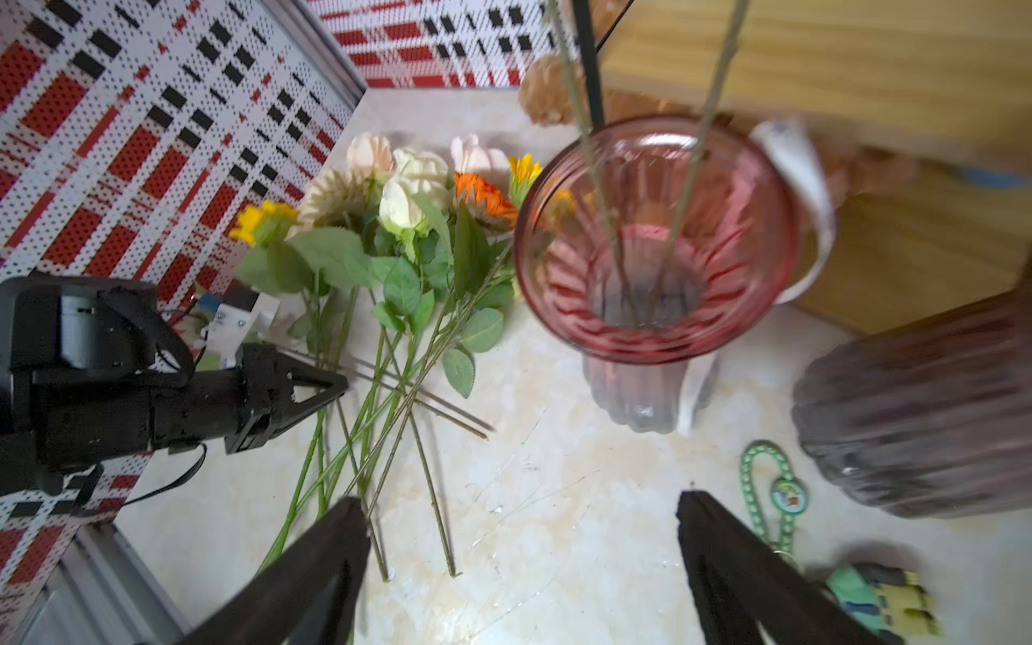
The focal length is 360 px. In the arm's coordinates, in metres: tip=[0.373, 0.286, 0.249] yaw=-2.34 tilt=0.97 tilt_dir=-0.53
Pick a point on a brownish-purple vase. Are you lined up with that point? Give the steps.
Brownish-purple vase: at (916, 424)
Spot straight below the gripper: (615, 516)
Offset right in the picture ≈ 0.153 m
Offset up in the picture ≈ 0.036 m
Picture right, in the arm's axes = (cos(yaw), sin(yaw)) = (cos(-2.34), sin(-2.34)) = (-0.696, -0.718)
Picture up, in the arm's axes = (-sin(yaw), cos(yaw)) = (0.718, -0.696)
Move = offset right × picture right + offset up × picture up = 0.153 × (-0.696, -0.718) + 0.036 × (0.718, -0.696) = (-0.081, -0.135) m
New position = tip + move = (0.373, 0.286) + (-0.081, -0.135) = (0.292, 0.151) m
Distance to move = √((-0.081)² + (-0.135)²) = 0.157 m
Lined up (within 0.02 m)? 0.157 ≥ 0.02, so no
